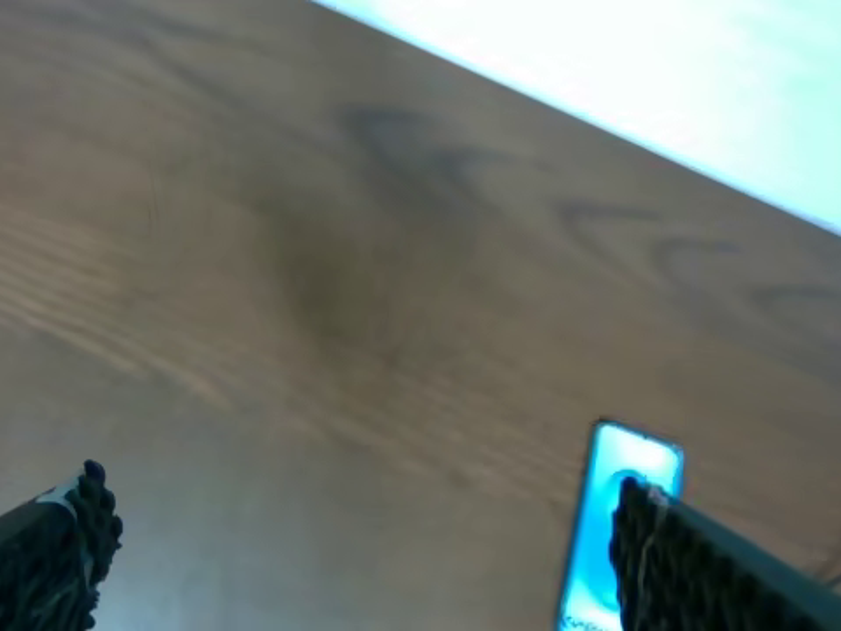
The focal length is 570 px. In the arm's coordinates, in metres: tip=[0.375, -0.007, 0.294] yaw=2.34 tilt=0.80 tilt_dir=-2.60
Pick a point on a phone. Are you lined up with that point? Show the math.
Phone: pixel (631, 453)
Spot straight below the gripper: (260, 504)
Error right in the image ≈ 0.279 m
Error up in the image ≈ 0.039 m
Image right, in the arm's axes = (cos(yaw), sin(yaw)) = (cos(2.34), sin(2.34)) = (-0.696, 0.718)
Image up, in the arm's axes = (-sin(yaw), cos(yaw)) = (-0.718, -0.696)
Move = error right × image right + error up × image up = 0.279 × (-0.696, 0.718) + 0.039 × (-0.718, -0.696) = (-0.222, 0.173) m
Goal = tip + move = (0.375, -0.007) + (-0.222, 0.173) = (0.153, 0.166) m
Distance to move = √((-0.222)² + 0.173²) = 0.281 m
Lined up (within 0.02 m)? 0.281 ≥ 0.02, so no
